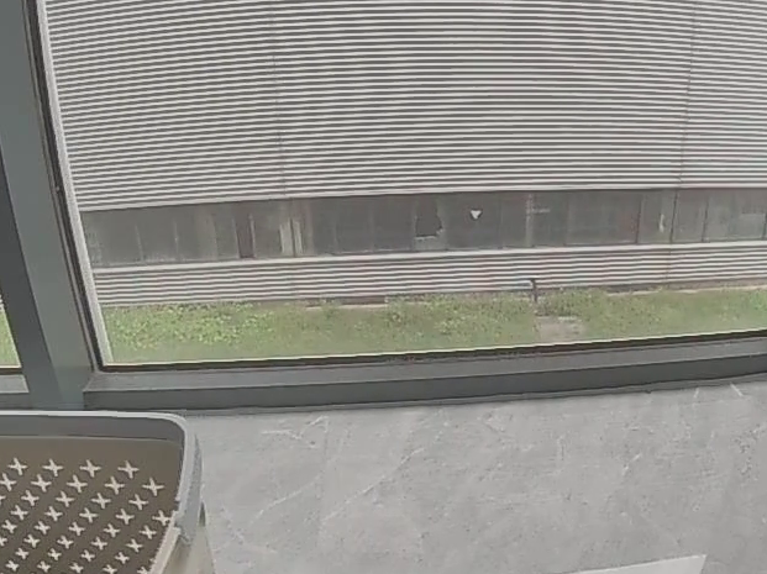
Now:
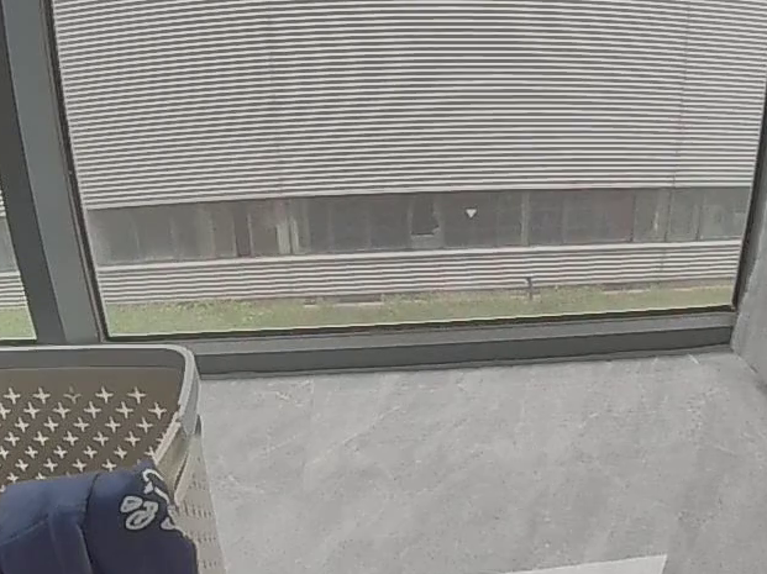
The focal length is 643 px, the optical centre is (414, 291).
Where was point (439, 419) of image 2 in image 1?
[467, 463]
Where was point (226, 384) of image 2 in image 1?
[231, 421]
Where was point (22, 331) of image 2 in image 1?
[7, 355]
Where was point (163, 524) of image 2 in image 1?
out of view
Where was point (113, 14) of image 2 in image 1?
[111, 13]
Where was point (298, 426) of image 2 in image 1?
[312, 472]
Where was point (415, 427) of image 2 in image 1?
[442, 473]
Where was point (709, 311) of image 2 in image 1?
[753, 337]
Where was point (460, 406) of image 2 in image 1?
[489, 448]
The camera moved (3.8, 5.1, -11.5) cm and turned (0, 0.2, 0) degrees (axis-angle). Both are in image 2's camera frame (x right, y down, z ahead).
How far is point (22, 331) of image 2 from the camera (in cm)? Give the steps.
Same point in image 1: (7, 355)
Lens distortion: too large to triangulate
Depth by eye ≈ 127.1 cm
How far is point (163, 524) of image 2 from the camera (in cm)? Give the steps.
Same point in image 1: out of view, so can't triangulate
Depth by eye ≈ 44.9 cm
